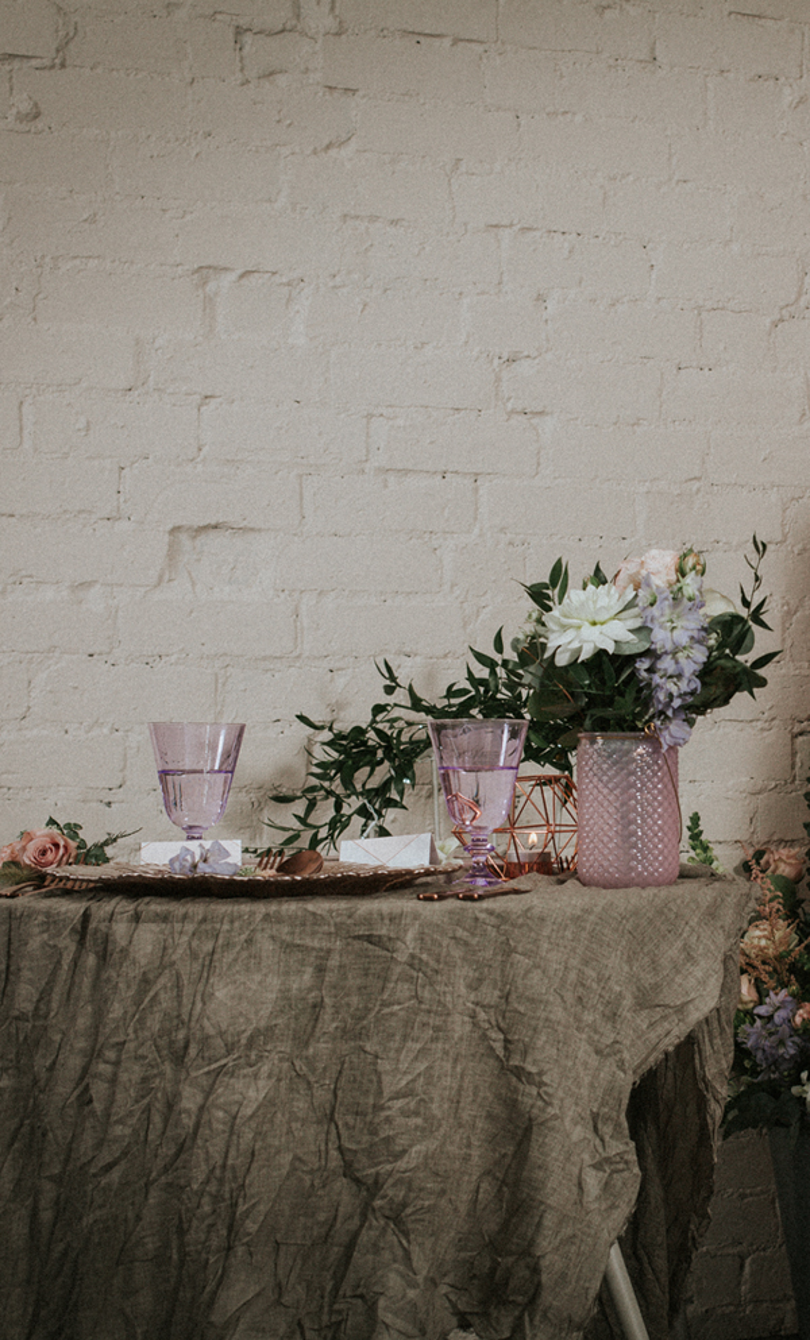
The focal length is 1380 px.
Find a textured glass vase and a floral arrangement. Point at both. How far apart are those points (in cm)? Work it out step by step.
Textured glass vase: pixel (627, 811), depth ≈ 125.4 cm
Floral arrangement: pixel (548, 686), depth ≈ 128.9 cm
Offset in the image plane ≈ 13.2 cm
Depth offset = 128.9 - 125.4 = 3.5 cm
Distance = √(offset in the image plane² + depth offset²) = √(13.2² + 3.5²) = 13.7 cm
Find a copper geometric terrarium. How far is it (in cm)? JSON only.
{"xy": [537, 829], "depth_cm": 139.4}
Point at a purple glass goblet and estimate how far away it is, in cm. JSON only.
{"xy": [478, 784], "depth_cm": 123.3}
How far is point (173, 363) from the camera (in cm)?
169.6
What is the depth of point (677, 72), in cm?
184.0
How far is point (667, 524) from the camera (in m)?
1.793
